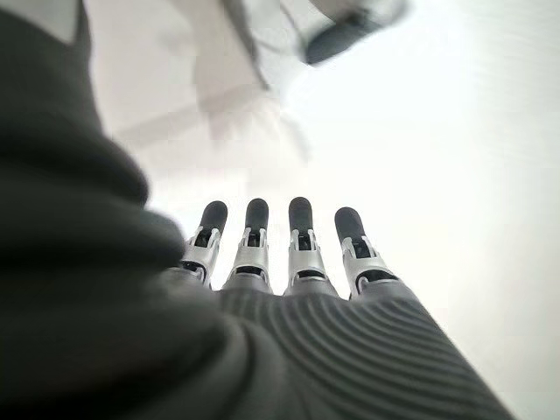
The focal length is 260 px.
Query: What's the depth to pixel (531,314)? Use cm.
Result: 59.7 centimeters
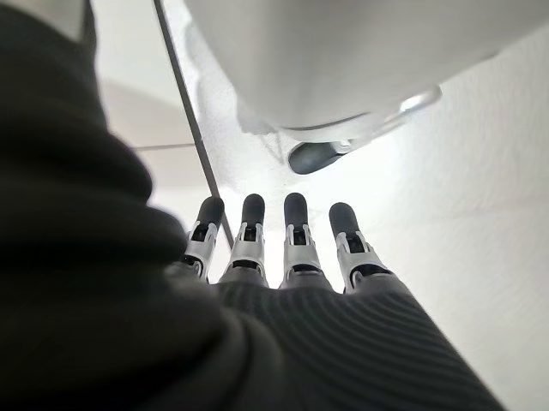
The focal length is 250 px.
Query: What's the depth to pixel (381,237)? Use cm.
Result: 57.5 centimeters
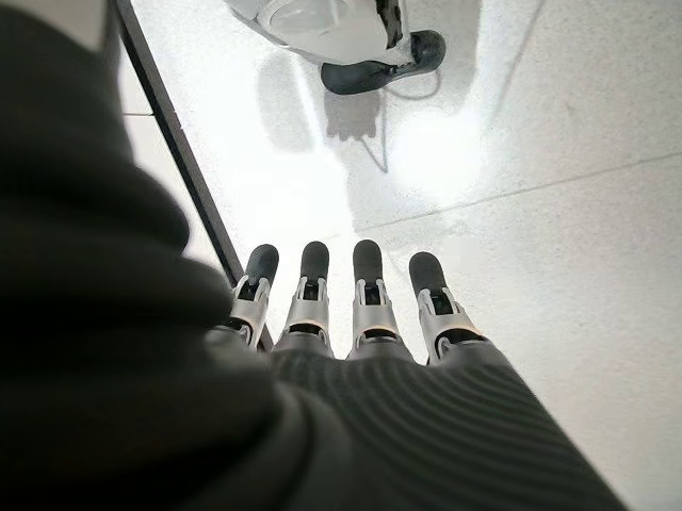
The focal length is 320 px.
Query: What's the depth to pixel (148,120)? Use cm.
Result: 52.9 centimeters
